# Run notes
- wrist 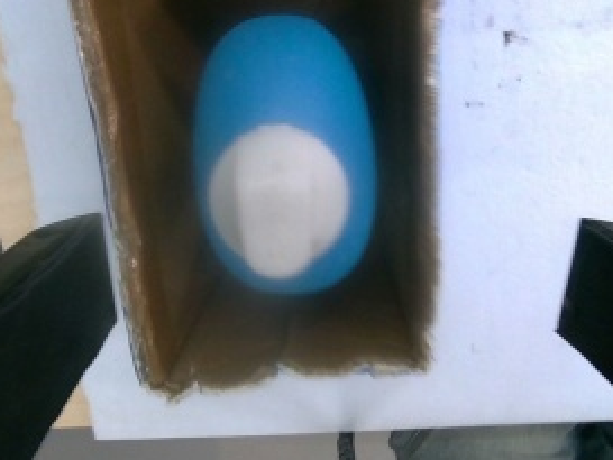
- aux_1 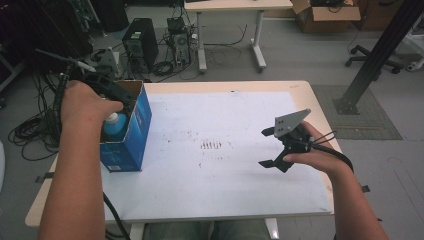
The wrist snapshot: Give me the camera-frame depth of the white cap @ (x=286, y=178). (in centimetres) From the look of it, the white cap @ (x=286, y=178) is 10.8 centimetres from the camera.
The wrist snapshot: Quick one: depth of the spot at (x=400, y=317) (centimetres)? The distance between the lens and the spot at (x=400, y=317) is 17.1 centimetres.
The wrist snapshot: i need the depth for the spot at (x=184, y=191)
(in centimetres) From the lens, the spot at (x=184, y=191) is about 20.6 centimetres away.
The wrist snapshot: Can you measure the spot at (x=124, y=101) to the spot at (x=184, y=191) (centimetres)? A straight line from the spot at (x=124, y=101) to the spot at (x=184, y=191) would be 5.9 centimetres long.
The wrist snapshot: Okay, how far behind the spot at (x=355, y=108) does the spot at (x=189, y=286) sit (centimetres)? Seen from the camera, the spot at (x=189, y=286) lies further off than the spot at (x=355, y=108) by about 6.7 centimetres.
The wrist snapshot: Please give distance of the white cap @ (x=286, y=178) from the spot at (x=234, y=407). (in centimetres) The direct distance between the white cap @ (x=286, y=178) and the spot at (x=234, y=407) works out to 28.5 centimetres.
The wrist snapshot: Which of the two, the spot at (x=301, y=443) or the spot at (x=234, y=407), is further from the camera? Measured from the camera, the farther of the spot at (x=301, y=443) and the spot at (x=234, y=407) is the spot at (x=301, y=443).
